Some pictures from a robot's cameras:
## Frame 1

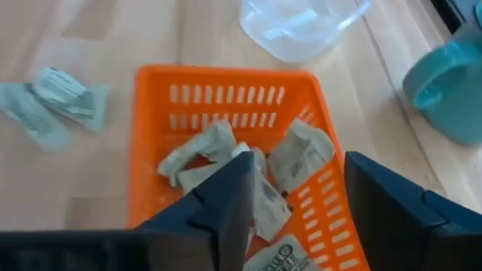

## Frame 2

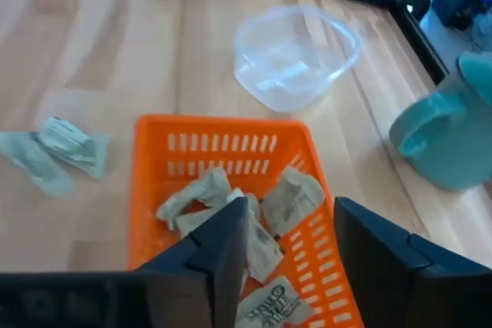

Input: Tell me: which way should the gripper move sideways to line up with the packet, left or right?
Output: left
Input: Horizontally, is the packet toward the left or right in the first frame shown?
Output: left
